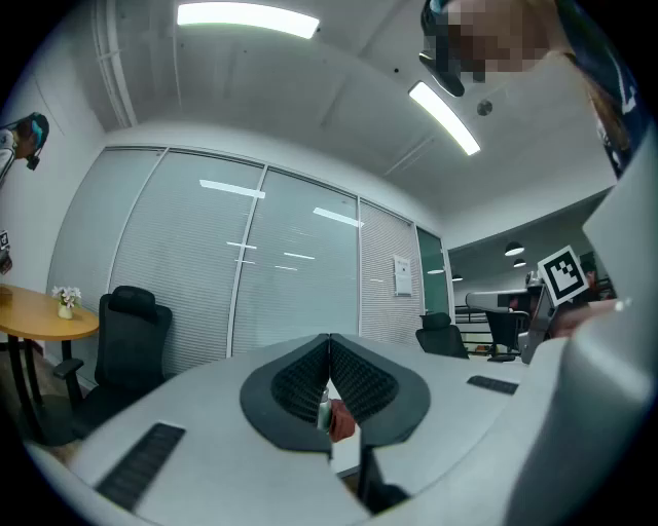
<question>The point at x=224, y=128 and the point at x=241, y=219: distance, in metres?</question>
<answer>1.225 metres</answer>
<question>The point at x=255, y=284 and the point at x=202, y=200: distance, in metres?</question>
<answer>0.844 metres</answer>
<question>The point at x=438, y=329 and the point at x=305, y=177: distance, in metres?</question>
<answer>1.960 metres</answer>
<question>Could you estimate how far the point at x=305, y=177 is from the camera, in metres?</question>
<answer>1.514 metres</answer>
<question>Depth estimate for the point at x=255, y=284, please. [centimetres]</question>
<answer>110.6 centimetres</answer>
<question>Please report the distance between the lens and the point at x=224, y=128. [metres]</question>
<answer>1.238 metres</answer>
